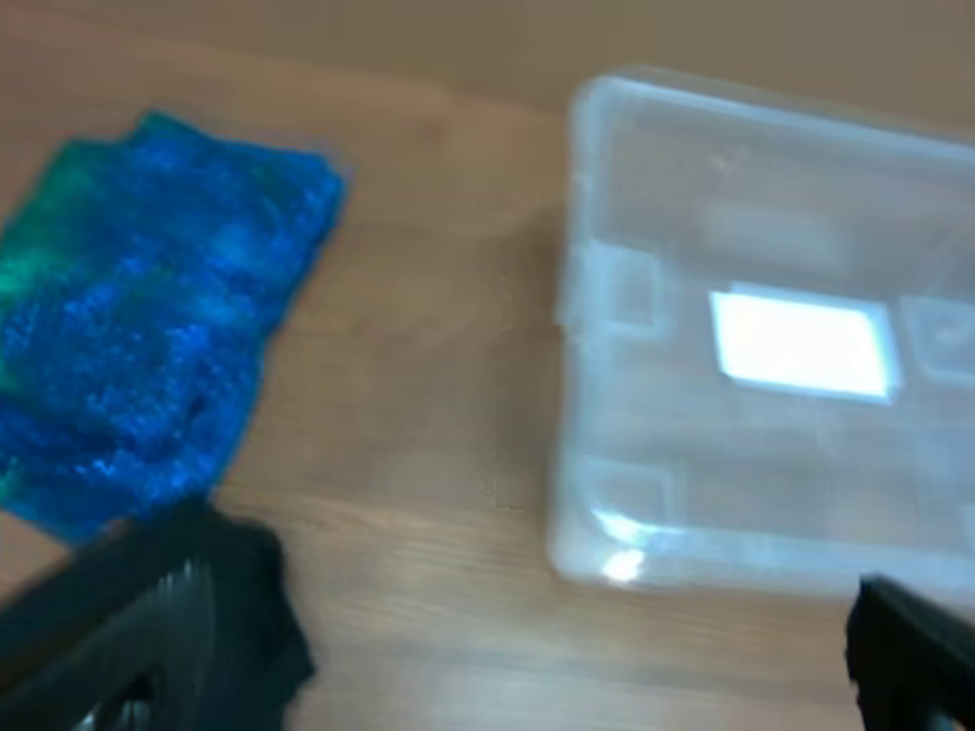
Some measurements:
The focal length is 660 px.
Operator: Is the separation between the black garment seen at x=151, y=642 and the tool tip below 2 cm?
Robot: no
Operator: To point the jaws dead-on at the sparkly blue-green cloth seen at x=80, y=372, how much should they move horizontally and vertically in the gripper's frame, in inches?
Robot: It's 8.9 in to the left and 3.0 in down.
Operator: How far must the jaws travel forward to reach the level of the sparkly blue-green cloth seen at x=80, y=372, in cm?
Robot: Roughly 22.5 cm.
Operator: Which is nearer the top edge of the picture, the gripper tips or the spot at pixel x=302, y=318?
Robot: The spot at pixel x=302, y=318 is closer to the top edge than the gripper tips.
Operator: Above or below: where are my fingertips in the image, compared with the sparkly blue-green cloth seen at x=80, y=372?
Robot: In the image, the fingertips are below the sparkly blue-green cloth seen at x=80, y=372.
